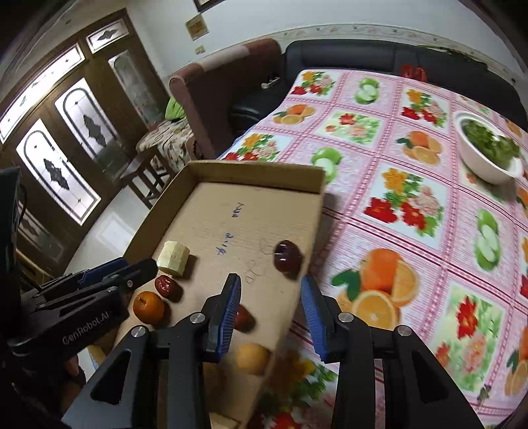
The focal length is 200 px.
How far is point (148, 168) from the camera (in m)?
1.578
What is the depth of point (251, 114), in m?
1.101
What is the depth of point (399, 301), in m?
0.144
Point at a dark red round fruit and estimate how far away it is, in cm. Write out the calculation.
Pixel: (286, 258)
Opposite edges: (280, 272), (294, 244)
Apparent span = sqrt((294 - 280)^2 + (272 - 244)^2) = 31 px
Actual span ≈ 2.7 cm
Distance = focal length * actual span / apparent span = 200 * 2.7 / 31 = 17.4 cm
